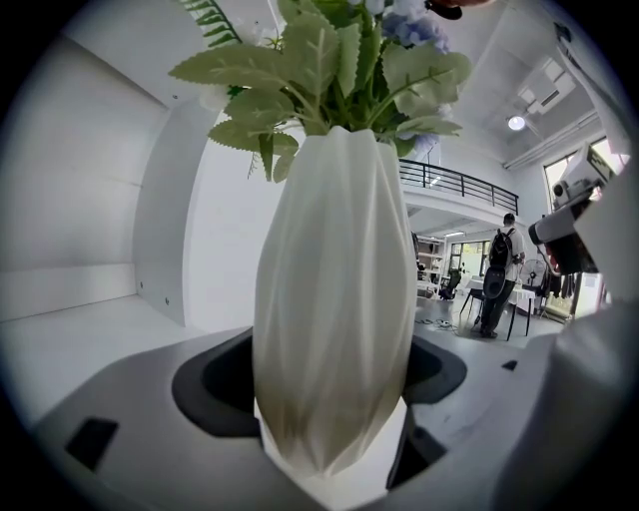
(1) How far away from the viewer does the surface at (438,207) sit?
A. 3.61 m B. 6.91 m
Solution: A. 3.61 m
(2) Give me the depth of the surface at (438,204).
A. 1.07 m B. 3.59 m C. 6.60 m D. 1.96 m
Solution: B. 3.59 m
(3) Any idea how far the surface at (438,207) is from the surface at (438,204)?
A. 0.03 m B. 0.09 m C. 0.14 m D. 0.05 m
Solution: B. 0.09 m
